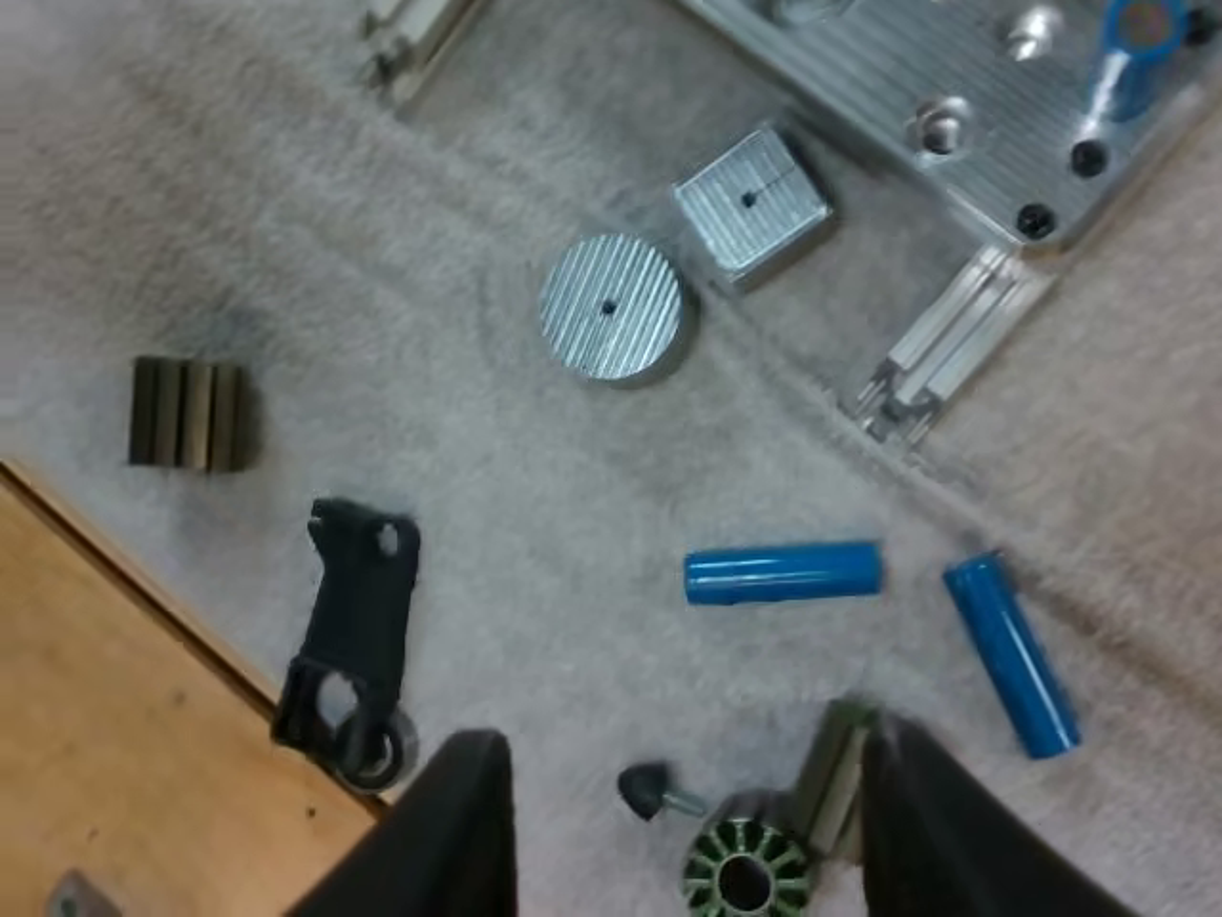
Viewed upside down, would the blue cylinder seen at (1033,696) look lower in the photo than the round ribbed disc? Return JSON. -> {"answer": "no"}
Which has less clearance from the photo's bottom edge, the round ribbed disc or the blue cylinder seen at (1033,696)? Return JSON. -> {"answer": "the blue cylinder"}
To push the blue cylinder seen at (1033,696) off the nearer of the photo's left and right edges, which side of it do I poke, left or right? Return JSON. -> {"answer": "left"}
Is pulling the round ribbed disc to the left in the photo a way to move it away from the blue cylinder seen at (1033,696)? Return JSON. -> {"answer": "yes"}
